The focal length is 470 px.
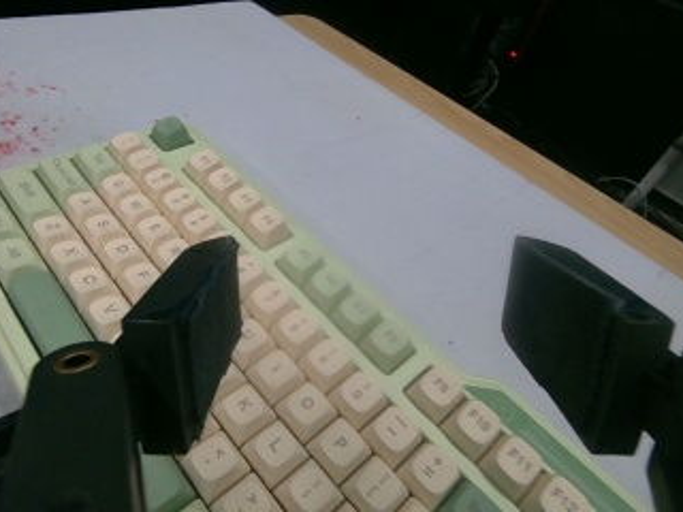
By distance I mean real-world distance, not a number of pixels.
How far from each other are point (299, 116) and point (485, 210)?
0.169 metres

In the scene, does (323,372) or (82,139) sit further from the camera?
(82,139)

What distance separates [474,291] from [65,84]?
0.332m

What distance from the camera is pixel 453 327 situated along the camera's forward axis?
262mm

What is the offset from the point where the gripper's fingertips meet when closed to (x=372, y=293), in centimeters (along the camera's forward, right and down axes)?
(10.3, 0.7, 1.1)

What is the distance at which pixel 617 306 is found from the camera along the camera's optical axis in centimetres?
7.2

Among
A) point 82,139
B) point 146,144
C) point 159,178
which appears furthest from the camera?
point 82,139

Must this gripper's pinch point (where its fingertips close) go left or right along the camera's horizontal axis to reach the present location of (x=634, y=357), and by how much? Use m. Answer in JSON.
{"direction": "right", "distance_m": 0.037}

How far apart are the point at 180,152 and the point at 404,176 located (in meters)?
0.169

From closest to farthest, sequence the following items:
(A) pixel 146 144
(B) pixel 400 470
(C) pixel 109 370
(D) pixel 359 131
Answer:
(C) pixel 109 370 → (B) pixel 400 470 → (A) pixel 146 144 → (D) pixel 359 131

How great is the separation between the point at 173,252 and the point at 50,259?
5.2 cm

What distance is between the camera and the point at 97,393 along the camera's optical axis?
6.0cm

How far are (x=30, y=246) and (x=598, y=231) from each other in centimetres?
37.7

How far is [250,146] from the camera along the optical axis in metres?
0.343

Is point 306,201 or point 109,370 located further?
point 306,201

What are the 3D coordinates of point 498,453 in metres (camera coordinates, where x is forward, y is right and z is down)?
(0.171, 0.058, 0.073)

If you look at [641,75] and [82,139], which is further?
[641,75]

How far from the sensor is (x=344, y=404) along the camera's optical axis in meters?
0.177

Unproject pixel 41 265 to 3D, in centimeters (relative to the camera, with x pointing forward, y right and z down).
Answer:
(19.7, -12.9, 0.4)

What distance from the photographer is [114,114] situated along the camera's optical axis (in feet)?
1.089

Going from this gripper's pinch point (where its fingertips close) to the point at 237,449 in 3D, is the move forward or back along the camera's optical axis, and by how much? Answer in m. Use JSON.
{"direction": "forward", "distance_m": 0.051}

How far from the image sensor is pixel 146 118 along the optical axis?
1.105 ft

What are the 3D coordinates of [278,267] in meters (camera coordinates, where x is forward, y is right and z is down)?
(0.223, -0.030, 0.006)

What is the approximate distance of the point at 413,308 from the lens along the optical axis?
0.265m

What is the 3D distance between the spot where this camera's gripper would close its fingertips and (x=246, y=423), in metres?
0.086

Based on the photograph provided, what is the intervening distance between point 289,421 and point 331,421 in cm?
1.6

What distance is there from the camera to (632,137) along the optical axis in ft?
4.718
